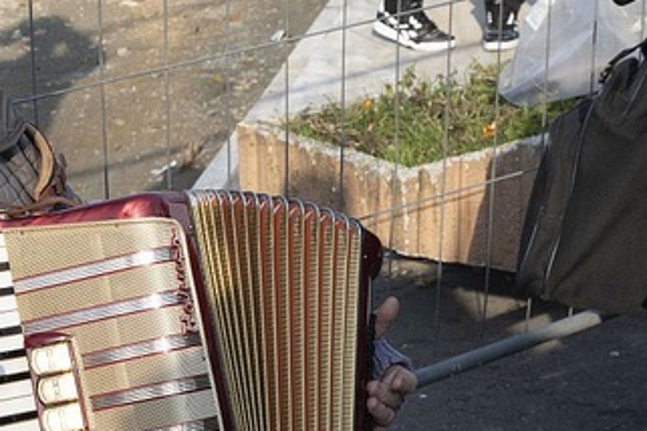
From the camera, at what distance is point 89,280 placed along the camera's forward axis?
7.67 feet

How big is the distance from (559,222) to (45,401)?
1.91 m

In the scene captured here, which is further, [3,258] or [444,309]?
[444,309]

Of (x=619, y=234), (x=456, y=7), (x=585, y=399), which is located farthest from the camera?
(x=456, y=7)

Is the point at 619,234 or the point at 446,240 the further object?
the point at 446,240

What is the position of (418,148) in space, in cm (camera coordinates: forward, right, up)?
(523, 27, 19)

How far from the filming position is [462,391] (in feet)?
16.0

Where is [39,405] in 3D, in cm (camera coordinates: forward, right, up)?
(229, -37, -25)

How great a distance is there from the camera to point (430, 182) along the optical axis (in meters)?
5.04

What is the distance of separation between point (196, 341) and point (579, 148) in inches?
66.7

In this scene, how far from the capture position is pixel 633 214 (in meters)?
3.83

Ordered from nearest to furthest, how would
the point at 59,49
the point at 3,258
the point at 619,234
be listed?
the point at 3,258 → the point at 619,234 → the point at 59,49

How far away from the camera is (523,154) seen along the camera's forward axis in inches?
202

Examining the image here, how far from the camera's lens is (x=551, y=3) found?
5.35 metres

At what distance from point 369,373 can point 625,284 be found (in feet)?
4.15

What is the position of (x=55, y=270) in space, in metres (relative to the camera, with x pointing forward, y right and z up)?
(2.31, -0.35, -0.07)

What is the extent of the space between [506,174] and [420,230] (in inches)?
11.6

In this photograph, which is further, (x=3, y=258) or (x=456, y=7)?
(x=456, y=7)

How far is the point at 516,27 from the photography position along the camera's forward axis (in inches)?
252

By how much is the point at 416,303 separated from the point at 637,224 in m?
1.61

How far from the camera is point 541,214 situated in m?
4.03

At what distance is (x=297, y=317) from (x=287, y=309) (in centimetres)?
3

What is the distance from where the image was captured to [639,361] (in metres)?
5.03
